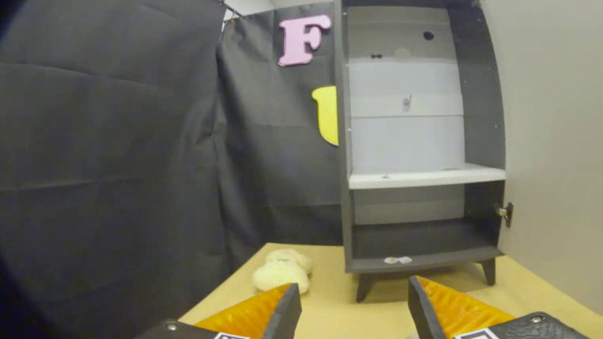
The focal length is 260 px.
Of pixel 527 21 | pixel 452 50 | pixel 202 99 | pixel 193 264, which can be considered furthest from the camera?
pixel 202 99

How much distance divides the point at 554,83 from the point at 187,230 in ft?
4.150

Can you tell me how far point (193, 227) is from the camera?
1037mm

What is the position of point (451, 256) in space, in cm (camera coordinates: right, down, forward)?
(32.7, 23.4, 47.1)

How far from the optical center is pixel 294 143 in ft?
3.743

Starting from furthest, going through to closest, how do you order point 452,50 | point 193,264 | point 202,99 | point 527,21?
1. point 202,99
2. point 193,264
3. point 452,50
4. point 527,21

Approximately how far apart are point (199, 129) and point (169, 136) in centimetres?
18.3

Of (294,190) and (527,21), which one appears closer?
(527,21)

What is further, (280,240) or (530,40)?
(280,240)

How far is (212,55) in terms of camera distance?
1.230 metres

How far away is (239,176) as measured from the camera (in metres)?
1.198

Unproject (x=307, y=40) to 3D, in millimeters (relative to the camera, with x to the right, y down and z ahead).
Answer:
(4, -787, 1205)

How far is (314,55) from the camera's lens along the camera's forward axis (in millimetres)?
1183

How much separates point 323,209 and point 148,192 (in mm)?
736

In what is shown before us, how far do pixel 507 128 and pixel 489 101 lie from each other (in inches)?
4.77

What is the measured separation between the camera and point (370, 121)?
0.731 m

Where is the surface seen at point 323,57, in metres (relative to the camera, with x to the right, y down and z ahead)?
(0.095, -0.641, 1.167)

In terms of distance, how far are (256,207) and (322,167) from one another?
387 millimetres

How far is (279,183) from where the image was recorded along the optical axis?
1.151 meters

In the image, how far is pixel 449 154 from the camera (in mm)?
688

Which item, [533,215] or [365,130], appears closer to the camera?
[533,215]

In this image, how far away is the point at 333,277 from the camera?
689 mm

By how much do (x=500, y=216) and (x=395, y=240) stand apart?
0.282 metres
